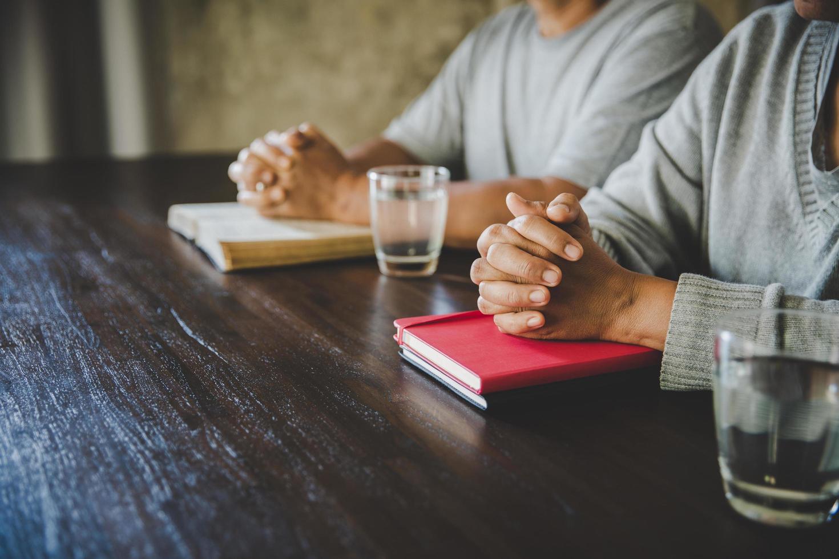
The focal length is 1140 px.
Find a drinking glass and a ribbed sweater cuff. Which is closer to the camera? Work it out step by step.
Drinking glass: pixel (408, 217), depth ~ 104.1 cm
Ribbed sweater cuff: pixel (700, 328), depth ~ 80.7 cm
Comparison: 80.7 < 104.1
Closer to the camera: ribbed sweater cuff
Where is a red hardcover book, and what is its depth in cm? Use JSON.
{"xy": [504, 356], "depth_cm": 79.5}
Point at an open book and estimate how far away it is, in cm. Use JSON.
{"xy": [263, 237], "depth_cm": 110.5}
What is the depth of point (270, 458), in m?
0.711
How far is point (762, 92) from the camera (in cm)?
97.9
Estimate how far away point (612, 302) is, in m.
0.841
